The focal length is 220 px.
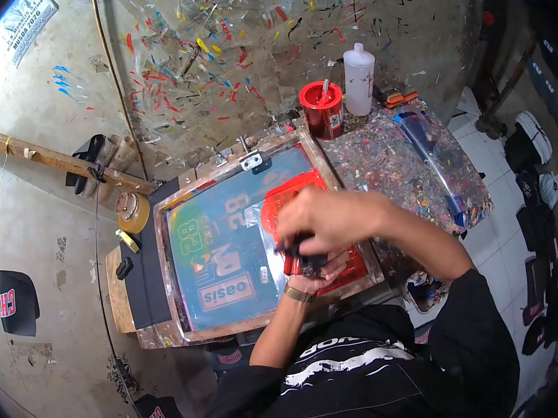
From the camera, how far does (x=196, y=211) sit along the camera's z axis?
2.102ft

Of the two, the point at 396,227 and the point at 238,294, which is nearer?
the point at 396,227

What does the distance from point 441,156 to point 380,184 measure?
23.3cm

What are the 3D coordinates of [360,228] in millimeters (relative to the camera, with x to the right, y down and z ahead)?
(91, 21, 227)

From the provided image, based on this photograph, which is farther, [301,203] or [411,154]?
[411,154]

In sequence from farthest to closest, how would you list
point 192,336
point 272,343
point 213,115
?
point 213,115, point 192,336, point 272,343

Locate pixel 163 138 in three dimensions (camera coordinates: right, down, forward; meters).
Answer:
(-0.366, -0.228, 0.589)

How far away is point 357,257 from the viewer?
469mm

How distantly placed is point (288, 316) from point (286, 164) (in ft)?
1.347

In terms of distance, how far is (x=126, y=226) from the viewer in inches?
26.31

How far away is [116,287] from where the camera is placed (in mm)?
657

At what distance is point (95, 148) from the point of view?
1.473 feet

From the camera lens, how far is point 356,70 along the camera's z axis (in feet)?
1.456

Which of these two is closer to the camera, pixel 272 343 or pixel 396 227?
pixel 396 227

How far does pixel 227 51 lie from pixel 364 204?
1.570ft

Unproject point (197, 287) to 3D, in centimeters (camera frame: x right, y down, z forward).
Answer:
(-23.4, 22.5, 55.6)

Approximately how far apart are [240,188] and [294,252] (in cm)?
37.3

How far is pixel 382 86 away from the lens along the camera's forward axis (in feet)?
1.818

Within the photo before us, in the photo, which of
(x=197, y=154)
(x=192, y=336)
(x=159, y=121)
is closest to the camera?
(x=192, y=336)

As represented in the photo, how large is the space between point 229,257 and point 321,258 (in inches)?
11.99

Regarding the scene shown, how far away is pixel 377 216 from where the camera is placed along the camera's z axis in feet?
0.745

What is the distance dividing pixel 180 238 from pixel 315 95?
586mm

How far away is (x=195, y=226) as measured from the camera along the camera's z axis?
619 mm
